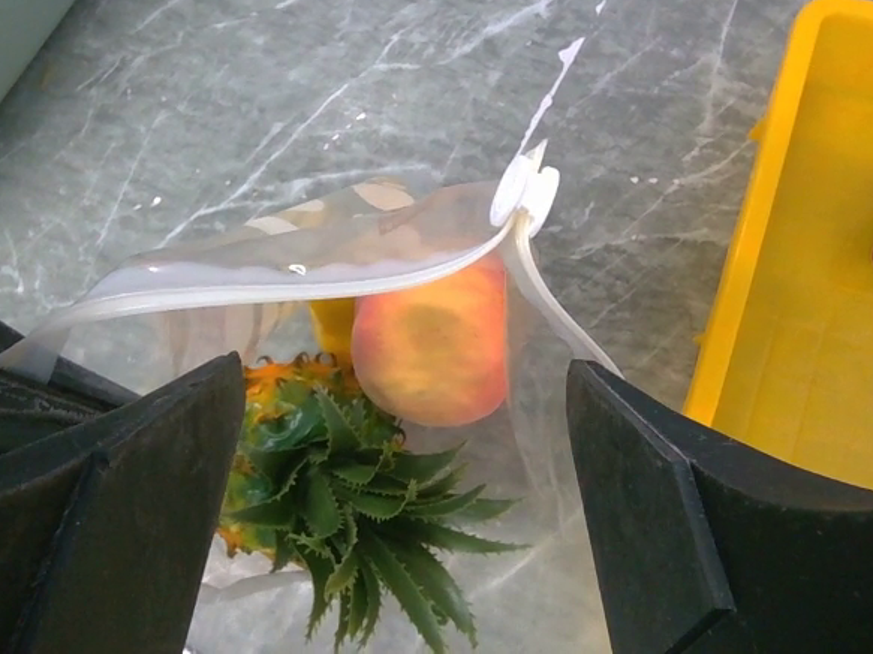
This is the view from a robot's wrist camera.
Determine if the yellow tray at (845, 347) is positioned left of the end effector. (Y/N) N
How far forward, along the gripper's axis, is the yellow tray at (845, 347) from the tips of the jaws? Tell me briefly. The yellow tray at (845, 347) is 12.3 cm ahead.
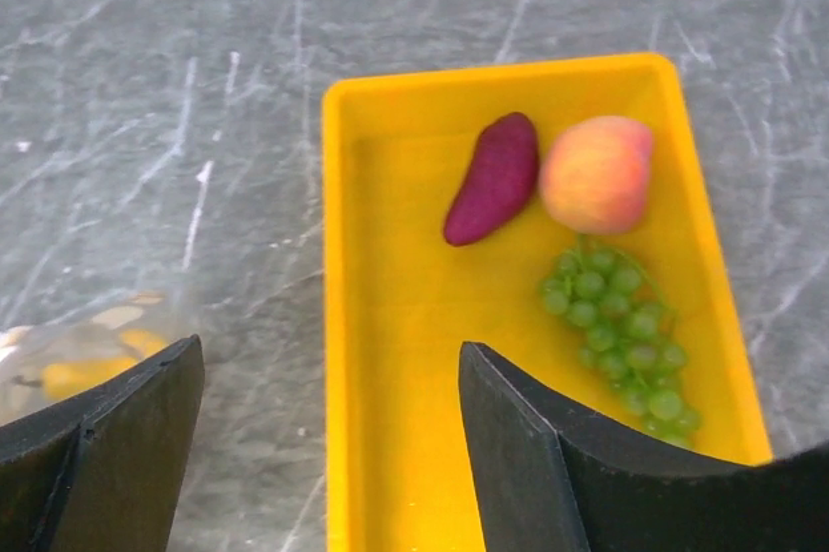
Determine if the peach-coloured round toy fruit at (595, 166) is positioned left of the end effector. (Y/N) N
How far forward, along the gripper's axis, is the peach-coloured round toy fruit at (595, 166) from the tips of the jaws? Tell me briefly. The peach-coloured round toy fruit at (595, 166) is 21.2 cm ahead.
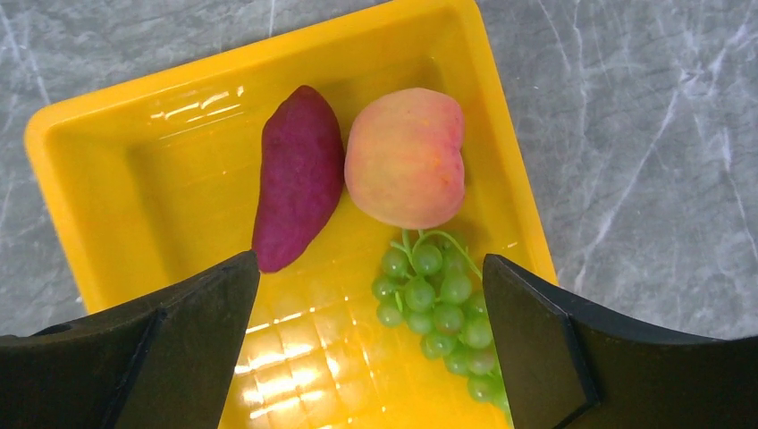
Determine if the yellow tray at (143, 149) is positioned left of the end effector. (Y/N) Y
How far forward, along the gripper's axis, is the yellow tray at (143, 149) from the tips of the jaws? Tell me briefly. The yellow tray at (143, 149) is 11.5 cm ahead.
